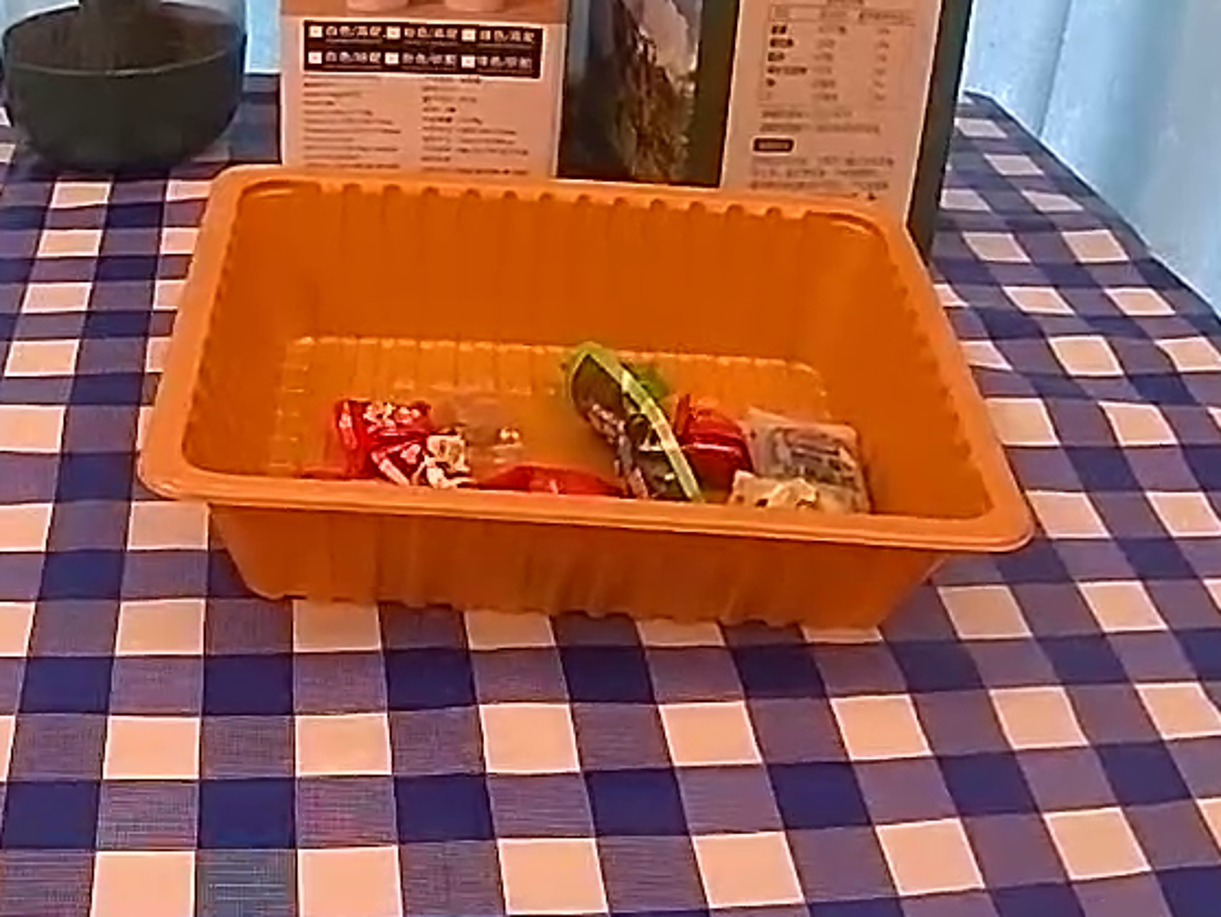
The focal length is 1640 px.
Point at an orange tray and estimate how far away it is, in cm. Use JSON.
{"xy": [335, 283], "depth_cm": 63.9}
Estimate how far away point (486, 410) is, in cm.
60.4
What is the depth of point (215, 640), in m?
0.519
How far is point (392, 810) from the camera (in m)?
0.464
